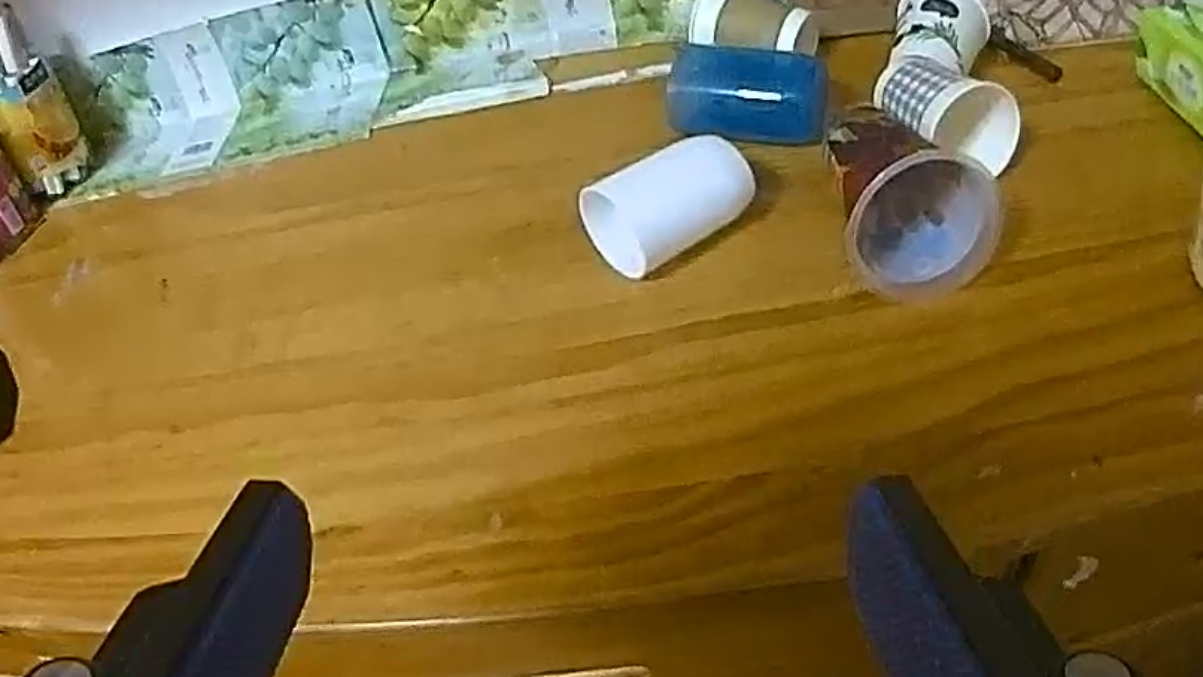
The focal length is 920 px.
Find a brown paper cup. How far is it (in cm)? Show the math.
Position in the image: (749, 21)
Edge pixels: (691, 11), (814, 22)
Span in the image = sqrt((814 - 691)^2 + (22 - 11)^2) = 123 px
Real span: about 9.5 cm
Distance = focal length * real span / span in the image = 920 * 9.5 / 123 = 71.1 cm
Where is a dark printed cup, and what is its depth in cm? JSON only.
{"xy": [913, 205], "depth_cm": 48.8}
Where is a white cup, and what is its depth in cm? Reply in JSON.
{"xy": [667, 205], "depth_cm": 51.9}
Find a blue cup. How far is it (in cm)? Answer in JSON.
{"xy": [744, 93], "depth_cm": 61.1}
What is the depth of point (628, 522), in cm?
41.9
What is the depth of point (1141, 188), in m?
0.520
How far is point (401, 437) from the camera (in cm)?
48.9
